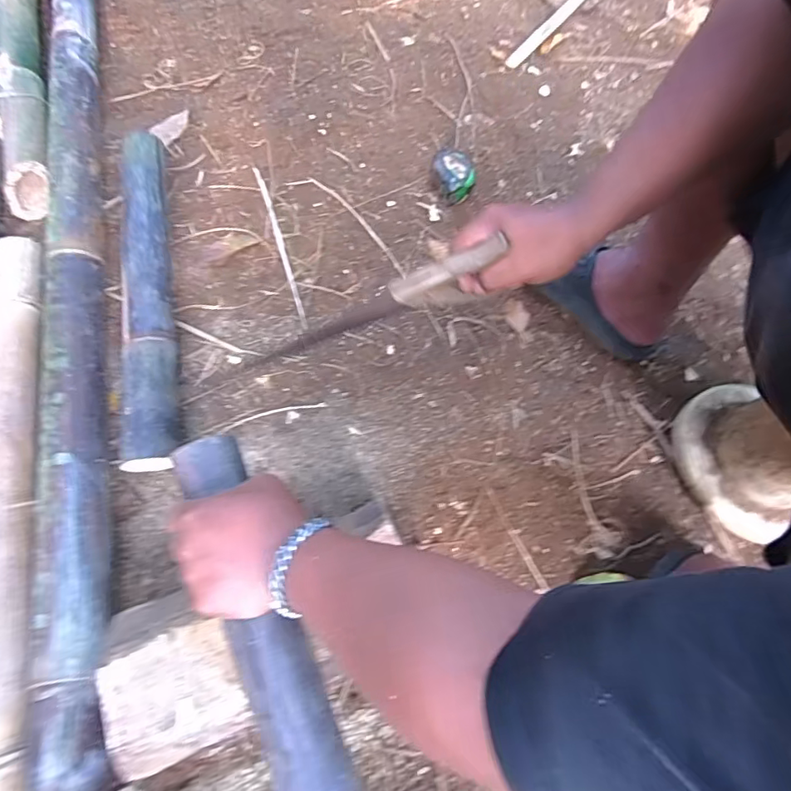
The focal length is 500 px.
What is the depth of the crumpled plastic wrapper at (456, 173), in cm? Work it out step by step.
Edges: (451, 149), (451, 204)
Real size ~ 9.1 cm
Size in pixels = 204 - 149 = 55 px
Depth = focal length * real size / size in pixels = 500 * 9.1 / 55 = 82.7 cm
